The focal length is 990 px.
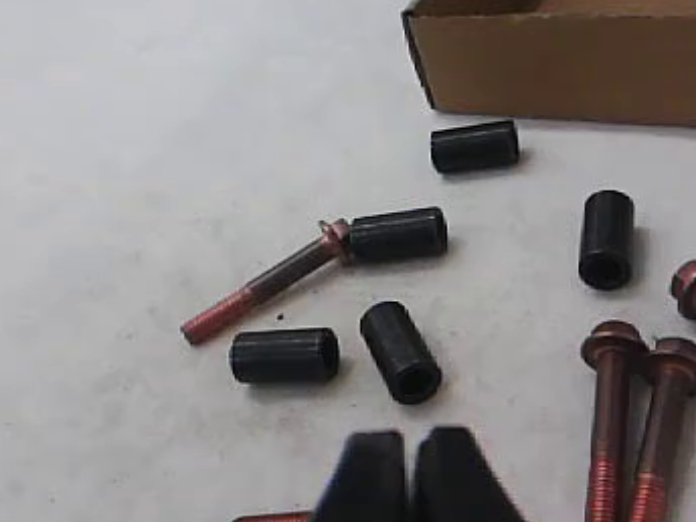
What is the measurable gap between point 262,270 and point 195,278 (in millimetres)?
29

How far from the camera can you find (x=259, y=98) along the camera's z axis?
0.499m

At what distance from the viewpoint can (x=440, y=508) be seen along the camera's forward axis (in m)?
0.094

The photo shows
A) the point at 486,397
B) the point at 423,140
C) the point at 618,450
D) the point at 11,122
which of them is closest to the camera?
the point at 618,450

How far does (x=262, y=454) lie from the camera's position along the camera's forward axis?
1.051ft

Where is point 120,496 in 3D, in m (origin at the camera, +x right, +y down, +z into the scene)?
(-0.072, 0.075, 0.327)

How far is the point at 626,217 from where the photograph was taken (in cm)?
33.0

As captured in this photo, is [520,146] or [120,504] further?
[520,146]

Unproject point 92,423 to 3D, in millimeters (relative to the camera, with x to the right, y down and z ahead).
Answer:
(-89, 56, 356)

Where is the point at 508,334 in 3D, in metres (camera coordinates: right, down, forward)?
(0.053, 0.024, 0.326)

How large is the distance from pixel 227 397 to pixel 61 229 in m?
0.155

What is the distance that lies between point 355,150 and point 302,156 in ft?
0.083

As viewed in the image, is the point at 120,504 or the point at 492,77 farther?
the point at 492,77

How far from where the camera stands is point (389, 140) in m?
0.435

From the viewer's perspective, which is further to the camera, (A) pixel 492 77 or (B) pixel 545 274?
(A) pixel 492 77

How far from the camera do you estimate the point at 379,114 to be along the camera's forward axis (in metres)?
0.454

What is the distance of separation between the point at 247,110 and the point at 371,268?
6.08 inches

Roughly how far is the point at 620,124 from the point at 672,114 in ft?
0.081

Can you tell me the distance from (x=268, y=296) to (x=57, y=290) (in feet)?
0.342

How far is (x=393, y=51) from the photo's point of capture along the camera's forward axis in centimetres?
49.5

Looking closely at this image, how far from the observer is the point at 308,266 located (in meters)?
0.372

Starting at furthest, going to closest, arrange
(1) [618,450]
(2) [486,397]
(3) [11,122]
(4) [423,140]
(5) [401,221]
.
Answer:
(3) [11,122] → (4) [423,140] → (5) [401,221] → (2) [486,397] → (1) [618,450]

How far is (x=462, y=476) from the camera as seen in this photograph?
100mm
